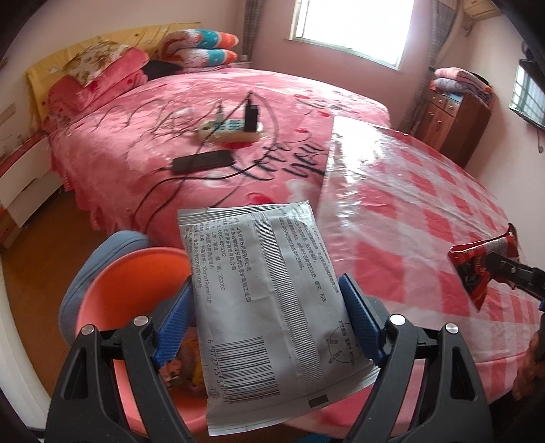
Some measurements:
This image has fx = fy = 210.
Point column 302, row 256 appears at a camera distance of 0.113 m.
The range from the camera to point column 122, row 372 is 0.170 m.
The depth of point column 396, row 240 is 0.199 m.
